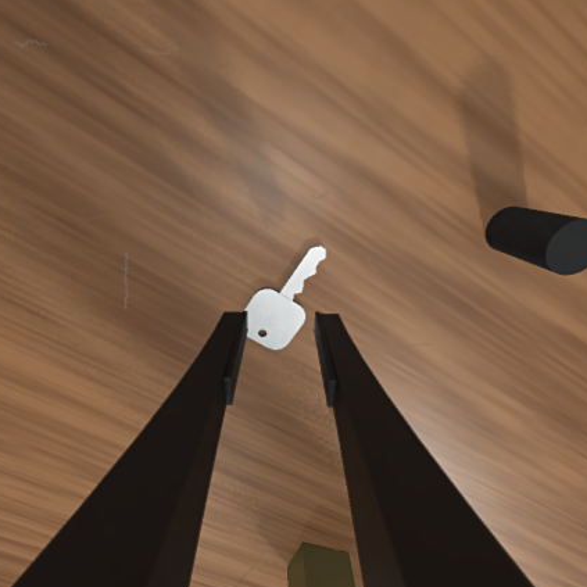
So how far away from us is the key located at (281, 305) in this picture? Answer in cm.
13.8 cm

In the end effector's frame, what displacement reaches the cap located at (547, 239)? Answer in cm.
8.6 cm right / 3.2 cm up / 0.5 cm back

